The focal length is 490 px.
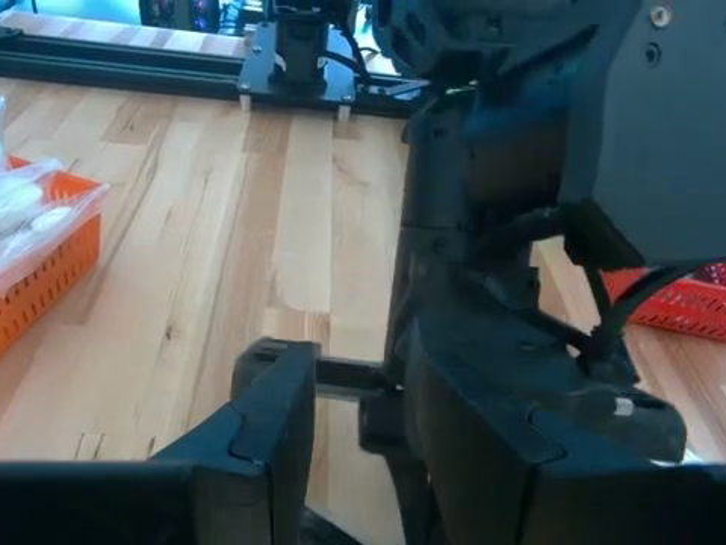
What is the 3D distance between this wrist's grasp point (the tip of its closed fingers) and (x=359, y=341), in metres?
0.22

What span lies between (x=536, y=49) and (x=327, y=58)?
1.435ft

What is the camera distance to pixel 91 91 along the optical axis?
0.52m

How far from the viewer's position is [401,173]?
1.583 feet

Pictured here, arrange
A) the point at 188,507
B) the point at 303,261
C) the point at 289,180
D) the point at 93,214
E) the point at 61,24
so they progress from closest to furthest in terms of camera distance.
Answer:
the point at 188,507 < the point at 93,214 < the point at 303,261 < the point at 289,180 < the point at 61,24

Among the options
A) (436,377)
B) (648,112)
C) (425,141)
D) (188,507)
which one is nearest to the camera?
(188,507)

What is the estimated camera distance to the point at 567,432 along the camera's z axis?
0.07 m

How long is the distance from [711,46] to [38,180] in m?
0.33

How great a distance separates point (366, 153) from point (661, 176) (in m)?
0.40

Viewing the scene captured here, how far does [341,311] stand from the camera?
34.3 cm

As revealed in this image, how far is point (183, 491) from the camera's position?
0.03 metres

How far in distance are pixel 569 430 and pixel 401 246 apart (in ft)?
0.46

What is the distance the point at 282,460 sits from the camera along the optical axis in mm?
62

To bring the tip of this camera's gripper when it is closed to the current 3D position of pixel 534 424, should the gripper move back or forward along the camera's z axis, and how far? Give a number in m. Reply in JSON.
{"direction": "back", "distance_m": 0.041}

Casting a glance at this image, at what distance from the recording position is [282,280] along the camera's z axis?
354 mm

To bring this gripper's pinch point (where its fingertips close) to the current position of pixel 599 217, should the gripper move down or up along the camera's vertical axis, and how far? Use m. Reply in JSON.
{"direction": "up", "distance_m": 0.033}

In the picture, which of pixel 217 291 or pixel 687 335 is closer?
pixel 217 291

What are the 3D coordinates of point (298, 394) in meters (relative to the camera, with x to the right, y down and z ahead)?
(-0.010, 0.019, 0.077)

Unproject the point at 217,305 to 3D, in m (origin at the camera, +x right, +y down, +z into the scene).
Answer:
(-0.100, 0.022, 0.329)

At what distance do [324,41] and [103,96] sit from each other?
0.25m

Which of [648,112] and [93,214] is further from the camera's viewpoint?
[93,214]

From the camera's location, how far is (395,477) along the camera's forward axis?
0.21 metres

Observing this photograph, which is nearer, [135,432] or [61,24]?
[135,432]

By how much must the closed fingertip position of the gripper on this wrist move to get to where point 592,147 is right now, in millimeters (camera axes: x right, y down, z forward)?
(50, -49, 6)

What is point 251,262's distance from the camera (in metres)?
0.36

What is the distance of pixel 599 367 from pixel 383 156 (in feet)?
1.25

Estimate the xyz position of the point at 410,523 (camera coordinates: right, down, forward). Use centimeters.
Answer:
(2.1, 11.2, 21.9)
